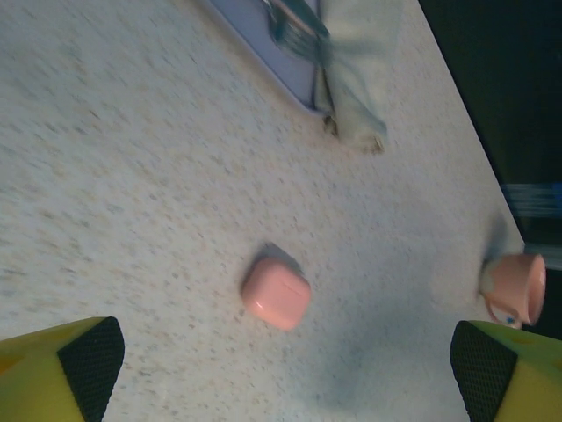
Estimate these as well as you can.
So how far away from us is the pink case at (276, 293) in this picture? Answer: 25.3 cm
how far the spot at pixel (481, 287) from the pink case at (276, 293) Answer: 50.6 cm
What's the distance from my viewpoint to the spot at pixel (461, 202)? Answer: 53.2 cm
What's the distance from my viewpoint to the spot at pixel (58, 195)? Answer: 17.5 cm
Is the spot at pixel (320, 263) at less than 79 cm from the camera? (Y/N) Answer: Y
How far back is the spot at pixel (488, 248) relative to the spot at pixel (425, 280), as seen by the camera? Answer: 16.6 cm
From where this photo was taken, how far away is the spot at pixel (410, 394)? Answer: 45.7 cm
